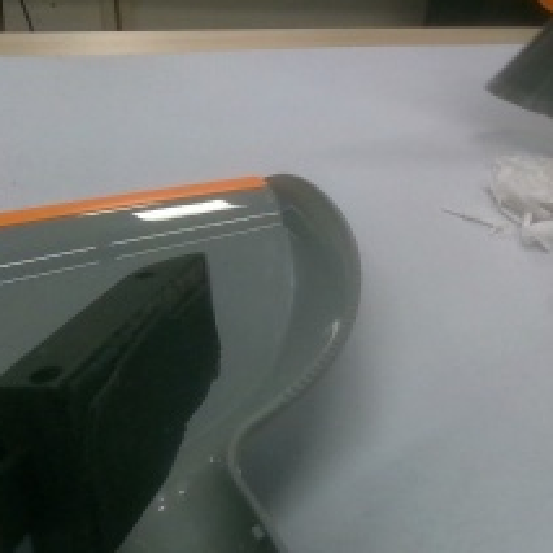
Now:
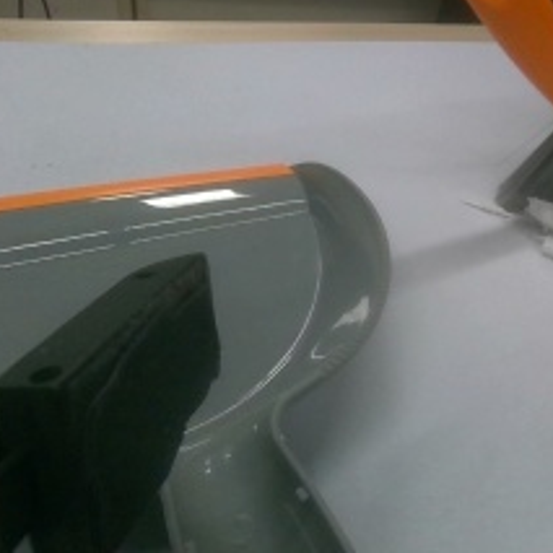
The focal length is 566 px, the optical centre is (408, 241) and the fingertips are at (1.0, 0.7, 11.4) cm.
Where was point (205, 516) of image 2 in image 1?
out of view
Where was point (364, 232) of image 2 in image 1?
[337, 243]
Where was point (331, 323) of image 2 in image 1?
[302, 340]
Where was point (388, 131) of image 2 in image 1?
[365, 138]
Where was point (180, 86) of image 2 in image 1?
[156, 98]
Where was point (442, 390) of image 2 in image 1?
[418, 406]
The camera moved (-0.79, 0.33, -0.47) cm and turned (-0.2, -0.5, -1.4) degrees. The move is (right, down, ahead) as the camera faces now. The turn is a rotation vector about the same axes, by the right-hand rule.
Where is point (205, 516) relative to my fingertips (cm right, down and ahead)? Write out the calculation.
Same point in image 1: out of view, so can't triangulate
Depth ~ 13.1 cm
Right of the camera = (x - centre x) * depth / focal length = (205 - 408) * 13.1 / 566 = -4.7 cm
Down from the camera = (y - centre y) * depth / focal length = (516 - 241) * 13.1 / 566 = 6.4 cm
Offset = (right, down, depth) - fingertips = (-4.7, 6.4, 13.1) - (1.0, 0.7, 11.4) = (-5.7, 5.7, 1.7) cm
Between the fingers? no
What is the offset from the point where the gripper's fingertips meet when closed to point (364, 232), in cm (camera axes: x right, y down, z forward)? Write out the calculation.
Same point in image 1: (337, 243)
Lens distortion: small
Corrected for the turn = (337, 243) rotated by (0.2, 0.5, 1.4) degrees = (342, 239)
Disparity in x = 342 - 364 = -22 px
Pixels from centre = 342 - 408 = -66 px
Depth = (focal length * move right - pixels from centre * move ahead) / disparity = (566 * (-0.79) - (-66) * (-0.47)) / (-22) = (-447.14 - 31.02) / (-22) = -478.16 / (-22) = 21.7 cm
Right of the camera = (x - centre x) * depth / focal length = (364 - 408) * 21.7 / 566 = -1.7 cm
Down from the camera = (y - centre y) * depth / focal length = (232 - 241) * 21.7 / 566 = -0.3 cm
Offset = (right, down, depth) - fingertips = (-1.7, -0.3, 21.7) - (1.0, 0.7, 11.4) = (-2.7, -1.0, 10.3) cm
Between the fingers? no
